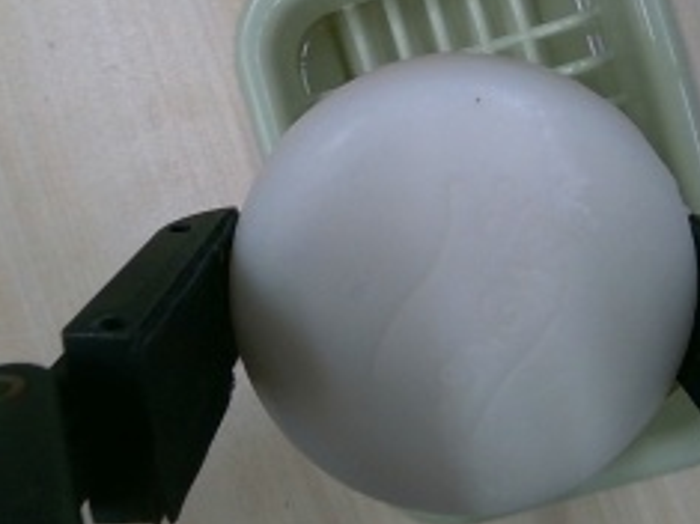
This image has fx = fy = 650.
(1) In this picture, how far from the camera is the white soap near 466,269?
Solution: ~7.7 centimetres
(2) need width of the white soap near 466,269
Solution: ~6.0 centimetres
